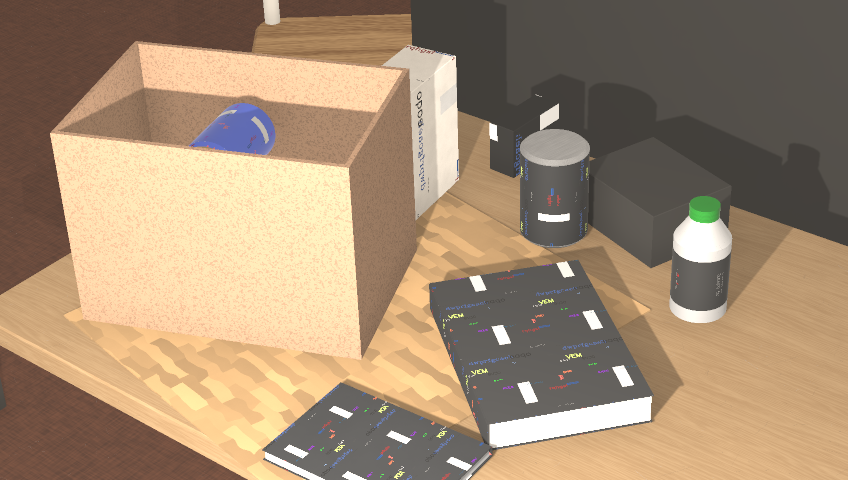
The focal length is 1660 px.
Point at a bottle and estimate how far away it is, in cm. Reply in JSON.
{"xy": [701, 263], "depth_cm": 163.0}
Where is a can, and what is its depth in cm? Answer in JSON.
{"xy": [554, 188], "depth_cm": 174.2}
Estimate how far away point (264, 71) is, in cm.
171.6
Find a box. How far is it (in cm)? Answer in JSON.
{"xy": [518, 129], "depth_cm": 188.7}
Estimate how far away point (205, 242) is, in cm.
160.6
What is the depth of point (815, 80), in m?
1.846
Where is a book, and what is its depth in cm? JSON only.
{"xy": [538, 355], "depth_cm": 157.8}
